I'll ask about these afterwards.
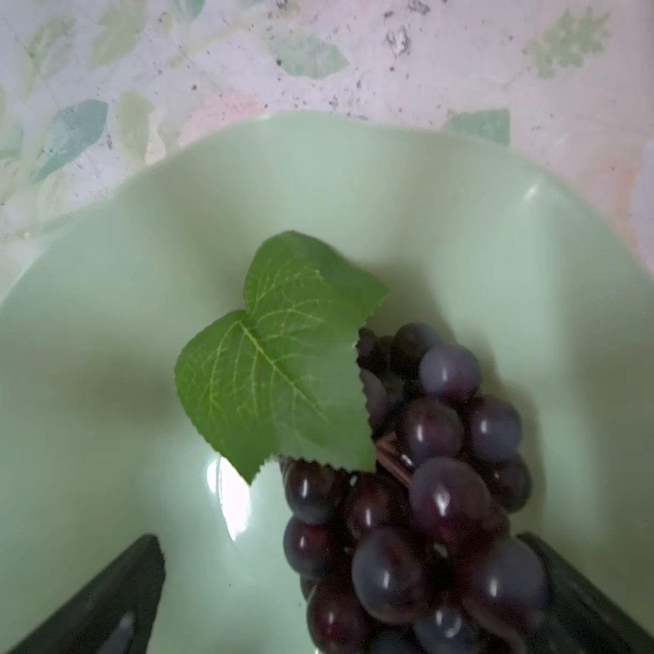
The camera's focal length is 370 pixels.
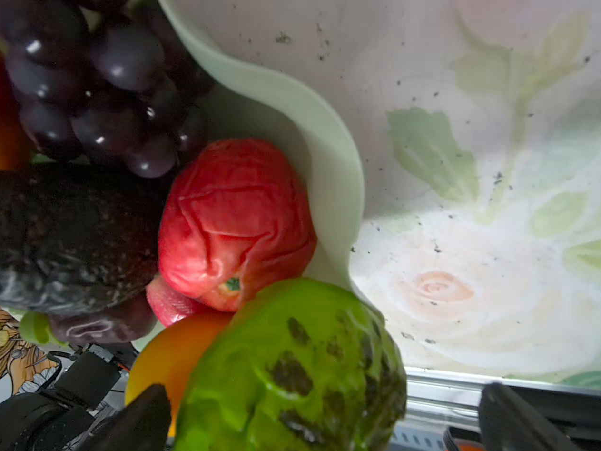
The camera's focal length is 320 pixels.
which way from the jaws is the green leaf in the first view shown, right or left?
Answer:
right
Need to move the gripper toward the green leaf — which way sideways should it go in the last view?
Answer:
right
